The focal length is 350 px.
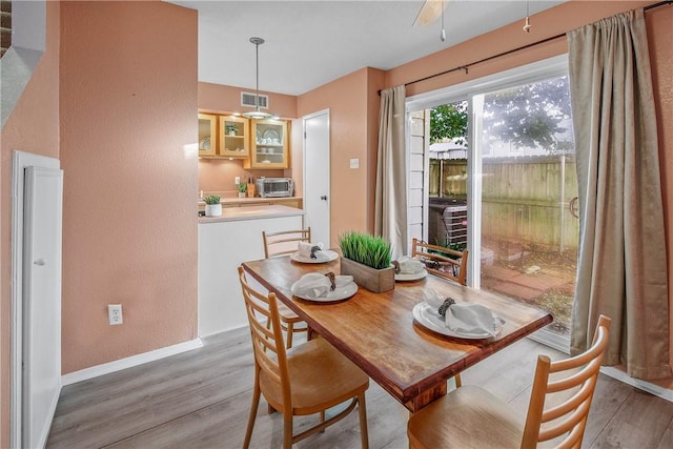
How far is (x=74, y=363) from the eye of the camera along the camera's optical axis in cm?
224

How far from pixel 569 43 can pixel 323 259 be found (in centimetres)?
216

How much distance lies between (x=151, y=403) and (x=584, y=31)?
3.49 meters

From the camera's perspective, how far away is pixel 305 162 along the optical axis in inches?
201

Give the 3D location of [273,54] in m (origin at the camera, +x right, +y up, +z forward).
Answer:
(-0.62, 1.68, 3.47)

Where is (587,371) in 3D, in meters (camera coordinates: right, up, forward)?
(0.64, -0.38, 0.90)

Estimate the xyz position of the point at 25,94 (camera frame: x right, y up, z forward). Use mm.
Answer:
(-1210, 508, 1372)

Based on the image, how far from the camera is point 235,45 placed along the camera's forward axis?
3.27 metres

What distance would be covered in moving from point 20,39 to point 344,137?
3.23 m

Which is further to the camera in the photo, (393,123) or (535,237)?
(393,123)

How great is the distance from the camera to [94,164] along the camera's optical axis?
2227 mm

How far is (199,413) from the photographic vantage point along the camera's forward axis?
75.4 inches

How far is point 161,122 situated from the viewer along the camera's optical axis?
246 centimetres

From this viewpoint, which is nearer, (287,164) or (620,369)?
(620,369)

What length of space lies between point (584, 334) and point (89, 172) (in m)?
3.36

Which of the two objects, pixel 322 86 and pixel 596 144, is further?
pixel 322 86

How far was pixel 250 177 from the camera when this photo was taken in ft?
18.0

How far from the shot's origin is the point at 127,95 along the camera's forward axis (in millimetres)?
2320

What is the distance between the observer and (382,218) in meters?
3.83

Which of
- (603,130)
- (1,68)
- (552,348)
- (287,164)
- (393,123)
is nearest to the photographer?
(1,68)

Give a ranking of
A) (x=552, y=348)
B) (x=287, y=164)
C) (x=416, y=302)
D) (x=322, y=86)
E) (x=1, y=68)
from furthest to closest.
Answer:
(x=287, y=164) → (x=322, y=86) → (x=552, y=348) → (x=416, y=302) → (x=1, y=68)

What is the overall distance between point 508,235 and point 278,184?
3.28 metres

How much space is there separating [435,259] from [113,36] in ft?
8.14
